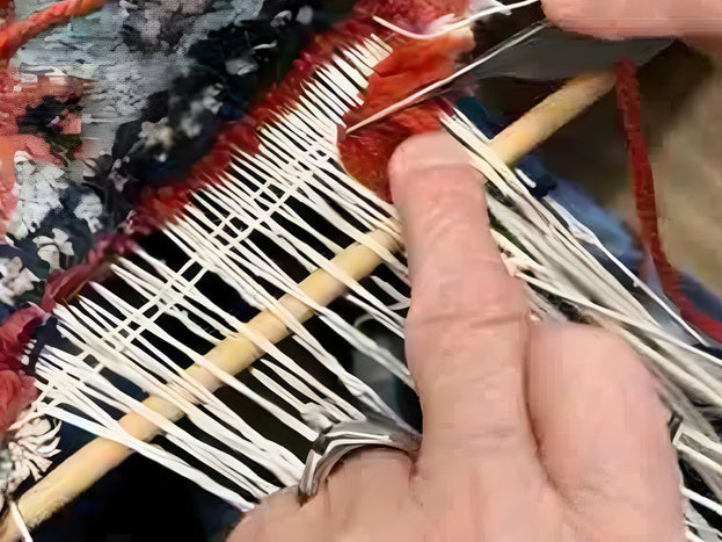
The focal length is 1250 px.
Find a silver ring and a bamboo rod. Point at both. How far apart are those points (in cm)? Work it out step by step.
Silver ring: at (350, 445), depth ≈ 21.8 cm
Bamboo rod: at (247, 349), depth ≈ 22.9 cm
Gap in the image plane ≈ 2.3 cm
Depth gap = 22.9 - 21.8 = 1.1 cm
Straight-line distance = √(gap in the image plane² + depth gap²) = √(2.3² + 1.1²) = 2.5 cm
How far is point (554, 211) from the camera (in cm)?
23.2
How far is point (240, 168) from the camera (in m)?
0.24
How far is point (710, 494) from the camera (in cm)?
22.2
